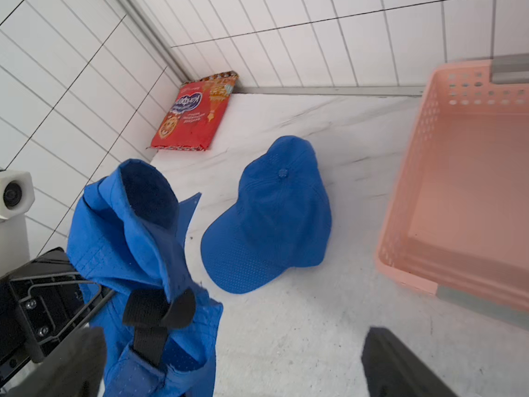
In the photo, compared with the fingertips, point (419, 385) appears lower.
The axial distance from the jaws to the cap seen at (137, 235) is 9 centimetres.
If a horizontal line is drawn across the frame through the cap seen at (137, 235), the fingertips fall below it.
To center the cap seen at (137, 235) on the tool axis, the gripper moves 6 centimetres to the left and 3 centimetres down.
